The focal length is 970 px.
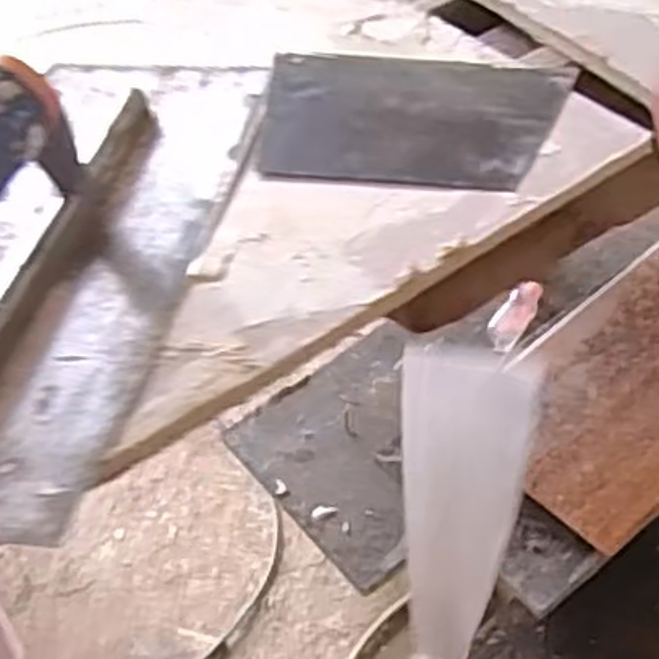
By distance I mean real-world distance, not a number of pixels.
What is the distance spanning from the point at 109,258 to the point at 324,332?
0.383ft

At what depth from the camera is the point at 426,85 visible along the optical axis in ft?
1.531

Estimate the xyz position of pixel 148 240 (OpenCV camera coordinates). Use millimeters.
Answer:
(-74, -36, 416)

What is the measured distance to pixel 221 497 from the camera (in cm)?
186.5

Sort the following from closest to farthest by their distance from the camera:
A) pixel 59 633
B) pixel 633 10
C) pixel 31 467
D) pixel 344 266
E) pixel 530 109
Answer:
1. pixel 31 467
2. pixel 344 266
3. pixel 530 109
4. pixel 633 10
5. pixel 59 633

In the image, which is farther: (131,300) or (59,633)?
(59,633)

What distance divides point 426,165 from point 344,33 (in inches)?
5.00

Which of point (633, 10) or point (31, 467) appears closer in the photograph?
point (31, 467)

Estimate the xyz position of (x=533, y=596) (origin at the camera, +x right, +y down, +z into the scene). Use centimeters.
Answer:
(15.4, 20.2, 70.9)

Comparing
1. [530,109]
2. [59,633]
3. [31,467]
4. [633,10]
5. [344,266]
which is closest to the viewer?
[31,467]

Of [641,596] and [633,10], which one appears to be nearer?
[633,10]

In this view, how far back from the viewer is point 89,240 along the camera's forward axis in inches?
16.75

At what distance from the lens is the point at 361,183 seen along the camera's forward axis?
0.425m

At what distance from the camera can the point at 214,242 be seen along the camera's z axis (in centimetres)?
40.7

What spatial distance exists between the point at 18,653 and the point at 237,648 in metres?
0.357

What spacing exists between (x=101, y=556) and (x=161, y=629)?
197mm

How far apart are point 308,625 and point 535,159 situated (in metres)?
1.388

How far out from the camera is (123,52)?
1.724ft

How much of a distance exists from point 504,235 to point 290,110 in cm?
13.5

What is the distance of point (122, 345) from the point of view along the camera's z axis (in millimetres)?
366

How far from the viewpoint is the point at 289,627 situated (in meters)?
1.670

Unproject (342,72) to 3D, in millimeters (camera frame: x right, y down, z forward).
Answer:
(8, -127, 488)

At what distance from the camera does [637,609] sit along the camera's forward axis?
0.733m
